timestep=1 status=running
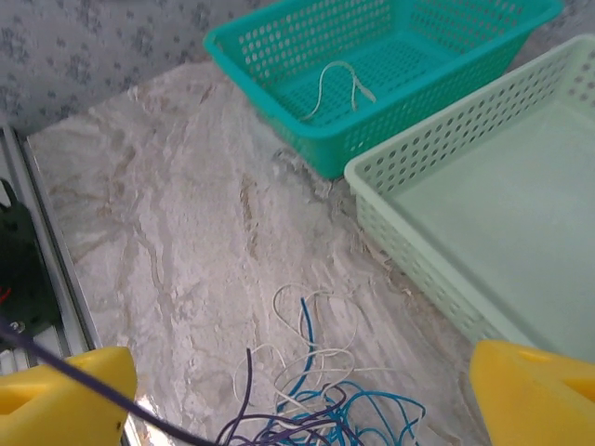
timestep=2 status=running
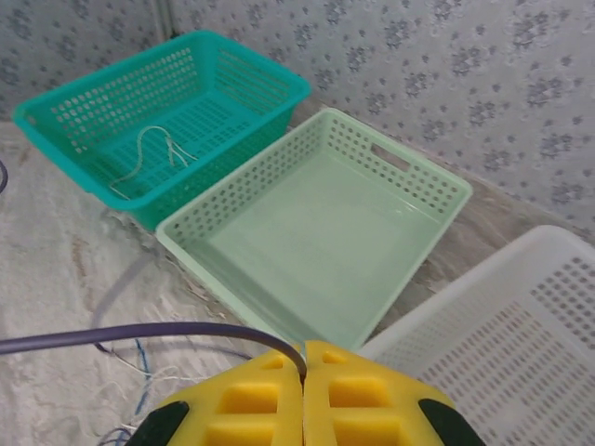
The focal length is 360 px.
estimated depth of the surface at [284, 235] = 20.3 inches
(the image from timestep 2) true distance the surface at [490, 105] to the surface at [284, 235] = 14.8 inches
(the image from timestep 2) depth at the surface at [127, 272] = 18.3 inches
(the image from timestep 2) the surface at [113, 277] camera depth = 18.1 inches
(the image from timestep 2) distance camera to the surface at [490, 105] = 21.9 inches
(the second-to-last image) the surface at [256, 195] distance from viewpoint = 16.8 inches
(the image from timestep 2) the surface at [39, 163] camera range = 22.2 inches
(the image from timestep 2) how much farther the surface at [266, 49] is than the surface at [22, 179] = 8.0 inches
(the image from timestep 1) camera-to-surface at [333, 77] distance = 21.1 inches
